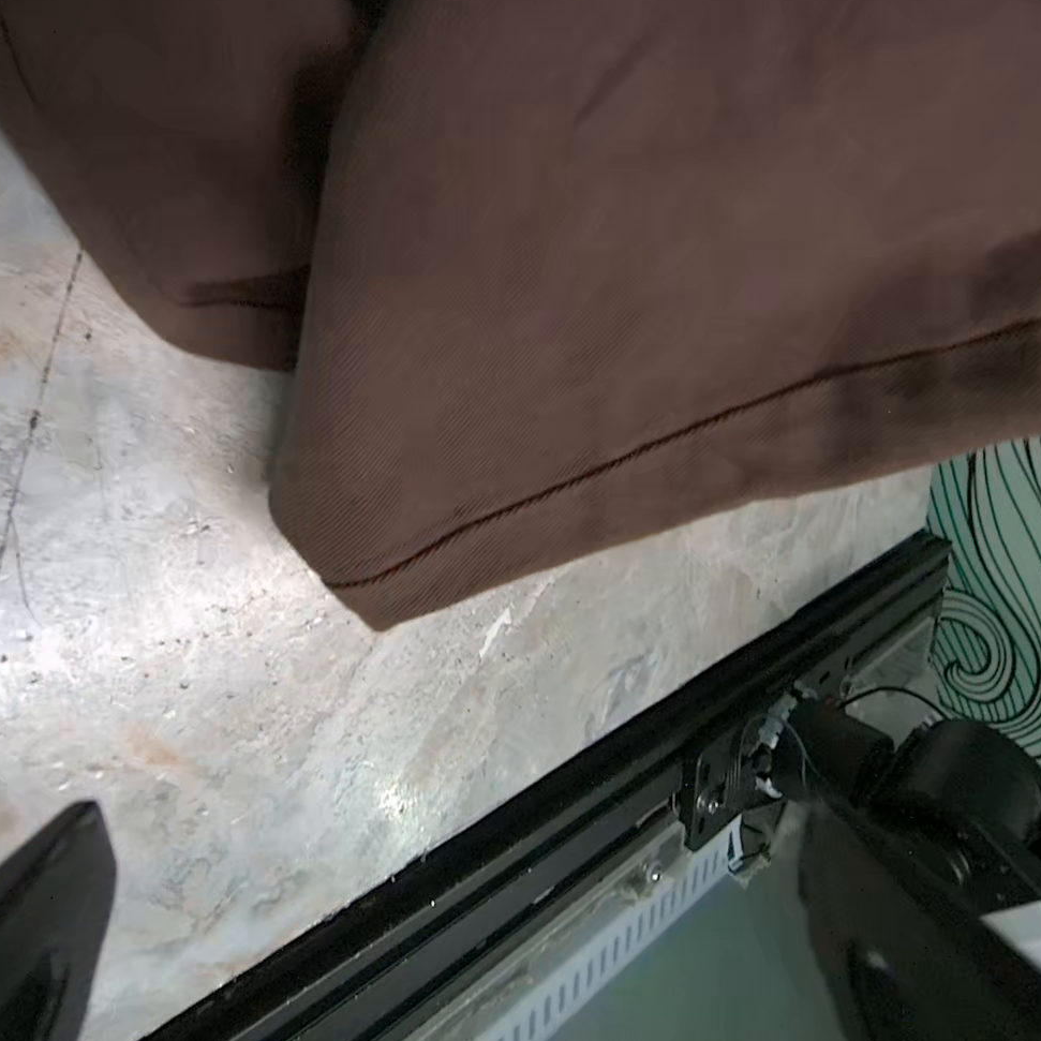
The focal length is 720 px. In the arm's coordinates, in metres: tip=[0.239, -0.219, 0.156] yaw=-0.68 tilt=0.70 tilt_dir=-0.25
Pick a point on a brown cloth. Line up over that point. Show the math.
Brown cloth: at (889, 120)
Where the gripper would land: (132, 527)
Gap right in the image ≈ 0.112 m
Gap up in the image ≈ 0.096 m
Image right, in the arm's axes = (cos(yaw), sin(yaw)) = (cos(-0.68), sin(-0.68)) = (0.778, -0.629)
Image up, in the arm's axes = (-sin(yaw), cos(yaw)) = (0.629, 0.778)
Move = gap right * image right + gap up * image up = 0.112 * (0.778, -0.629) + 0.096 * (0.629, 0.778) = (0.148, 0.004) m
New position = tip + move = (0.239, -0.219) + (0.148, 0.004) = (0.387, -0.215) m
Length of the move = sqrt(0.148^2 + 0.004^2) = 0.148 m
Lined up already (within 0.02 m)? 0.148 >= 0.02, so no
